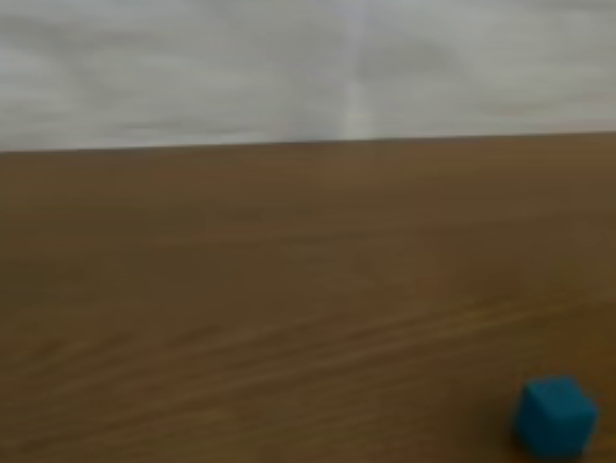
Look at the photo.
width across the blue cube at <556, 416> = 33 mm.
